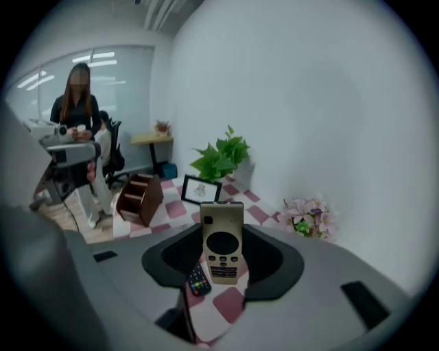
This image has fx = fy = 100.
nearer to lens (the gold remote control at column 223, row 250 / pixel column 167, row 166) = The gold remote control at column 223, row 250.
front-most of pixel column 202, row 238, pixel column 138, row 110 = Pixel column 202, row 238.
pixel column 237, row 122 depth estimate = 48 cm.
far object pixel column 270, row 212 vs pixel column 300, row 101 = Pixel column 270, row 212.
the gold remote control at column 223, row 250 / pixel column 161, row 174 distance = 196 cm.
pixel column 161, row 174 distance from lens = 172 cm.
